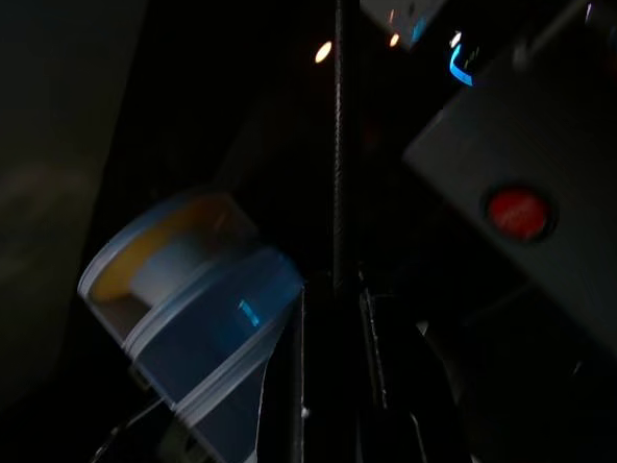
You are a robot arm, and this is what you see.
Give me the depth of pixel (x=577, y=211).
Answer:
273 millimetres.
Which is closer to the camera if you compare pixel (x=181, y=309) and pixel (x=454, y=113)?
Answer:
Pixel (x=454, y=113).
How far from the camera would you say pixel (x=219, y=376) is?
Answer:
483 millimetres.
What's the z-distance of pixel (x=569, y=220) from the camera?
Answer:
277 millimetres.
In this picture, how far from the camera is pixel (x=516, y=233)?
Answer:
296 millimetres.
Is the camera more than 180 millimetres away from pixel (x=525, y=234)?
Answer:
Yes.
